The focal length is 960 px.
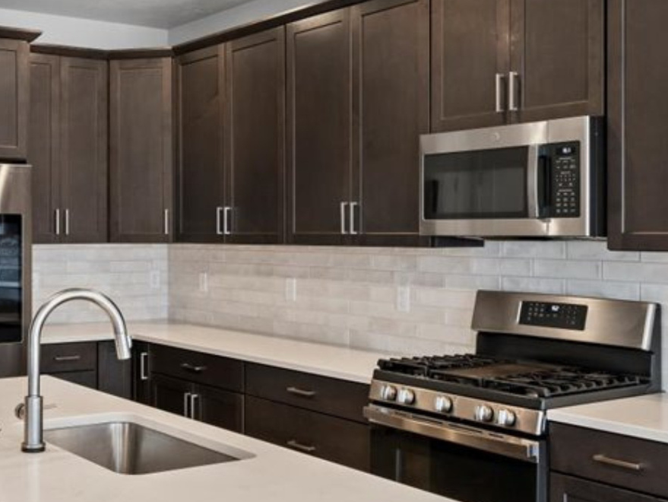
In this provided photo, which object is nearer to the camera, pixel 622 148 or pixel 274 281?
pixel 622 148

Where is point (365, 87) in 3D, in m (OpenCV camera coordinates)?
(0.12, -0.69, 4.13)

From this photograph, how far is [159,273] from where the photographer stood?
5.90m

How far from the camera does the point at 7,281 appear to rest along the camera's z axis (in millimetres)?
4578

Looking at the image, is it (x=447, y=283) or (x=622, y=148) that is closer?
(x=622, y=148)

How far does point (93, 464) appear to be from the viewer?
2.21 m

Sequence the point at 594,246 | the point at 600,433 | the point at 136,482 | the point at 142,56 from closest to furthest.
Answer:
1. the point at 136,482
2. the point at 600,433
3. the point at 594,246
4. the point at 142,56

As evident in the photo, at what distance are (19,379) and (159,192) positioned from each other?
226 cm

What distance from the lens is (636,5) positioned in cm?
319

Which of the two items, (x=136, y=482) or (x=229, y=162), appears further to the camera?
(x=229, y=162)

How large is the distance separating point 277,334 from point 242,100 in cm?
124

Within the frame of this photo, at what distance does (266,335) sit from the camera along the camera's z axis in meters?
5.15

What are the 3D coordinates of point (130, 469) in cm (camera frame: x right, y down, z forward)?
(-58, 62, 268)

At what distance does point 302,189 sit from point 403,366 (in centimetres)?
116

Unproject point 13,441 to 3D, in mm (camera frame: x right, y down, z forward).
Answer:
(-819, 490, 2373)

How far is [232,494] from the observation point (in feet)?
6.48

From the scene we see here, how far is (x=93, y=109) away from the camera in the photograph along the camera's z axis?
5.30 metres

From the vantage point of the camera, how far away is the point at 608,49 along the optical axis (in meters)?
3.27

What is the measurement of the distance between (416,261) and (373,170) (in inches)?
20.9

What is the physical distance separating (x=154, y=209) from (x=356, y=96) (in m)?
1.67

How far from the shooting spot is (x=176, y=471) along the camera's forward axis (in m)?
2.16

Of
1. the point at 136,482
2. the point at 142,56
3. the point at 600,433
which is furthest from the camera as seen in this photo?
the point at 142,56

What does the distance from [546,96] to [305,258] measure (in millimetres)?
1845
